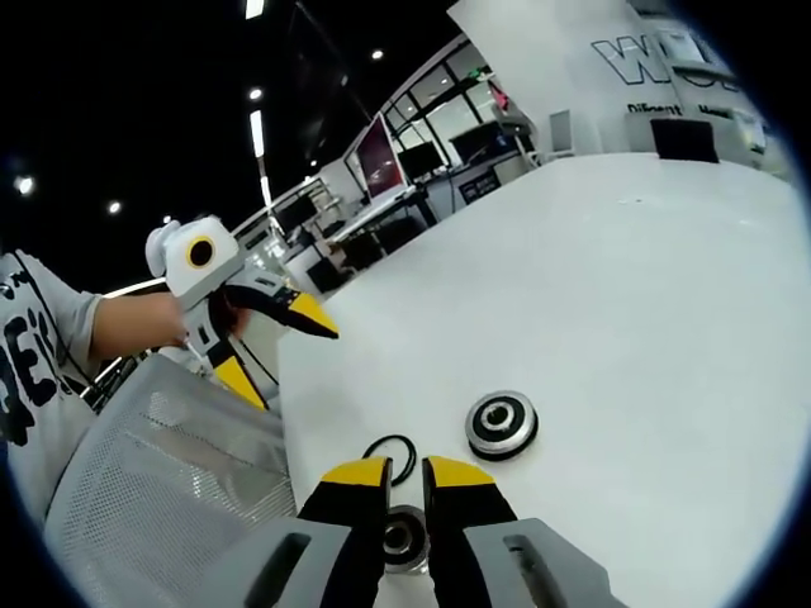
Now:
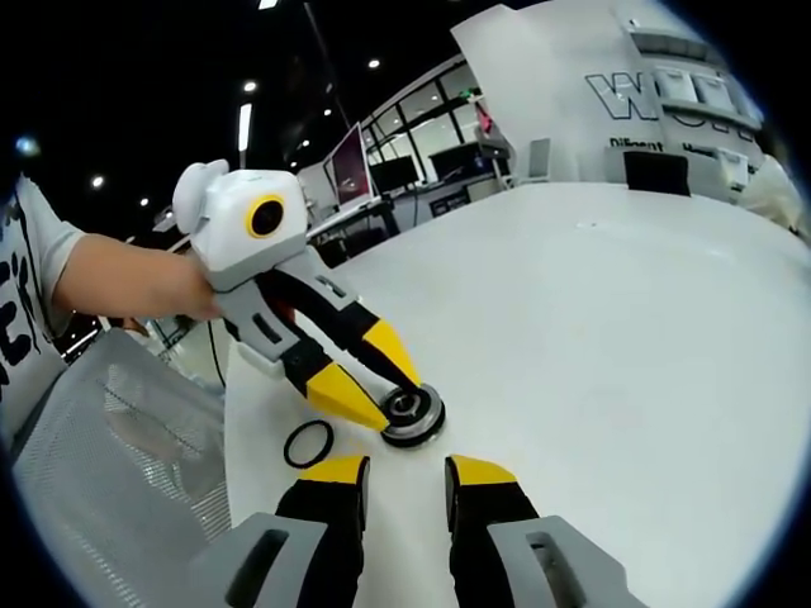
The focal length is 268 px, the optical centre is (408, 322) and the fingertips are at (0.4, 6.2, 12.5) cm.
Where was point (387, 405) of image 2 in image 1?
[475, 421]
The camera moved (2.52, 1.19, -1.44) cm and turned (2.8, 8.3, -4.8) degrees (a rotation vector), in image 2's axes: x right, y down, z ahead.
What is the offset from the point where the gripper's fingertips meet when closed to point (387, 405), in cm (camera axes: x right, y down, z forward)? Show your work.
In image 1: (475, 421)
Lens distortion: too large to triangulate
Depth by eye: about 15.8 cm
Right of the camera: about -1.3 cm
Down from the camera: about 5.1 cm
Offset = (right, down, depth) - fingertips = (-1.3, 5.1, 15.8) - (0.4, 6.2, 12.5) = (-1.7, -1.1, 3.3) cm
Would closing now pinch that exact spot? no
